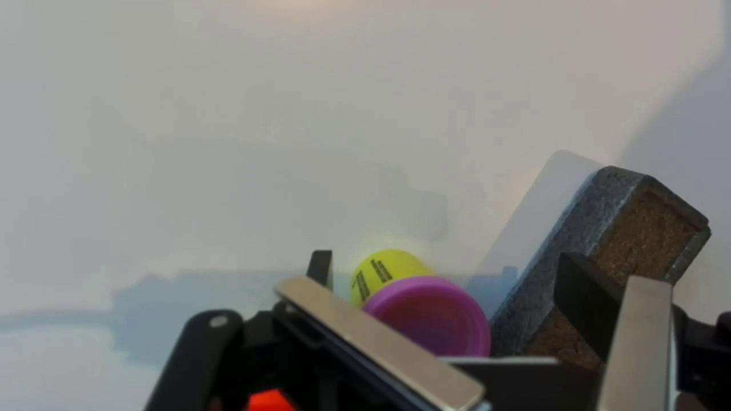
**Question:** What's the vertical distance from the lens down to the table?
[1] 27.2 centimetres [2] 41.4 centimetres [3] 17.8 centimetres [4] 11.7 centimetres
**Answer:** [3] 17.8 centimetres

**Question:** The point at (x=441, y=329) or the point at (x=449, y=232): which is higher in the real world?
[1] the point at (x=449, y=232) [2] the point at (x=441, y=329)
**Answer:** [2] the point at (x=441, y=329)

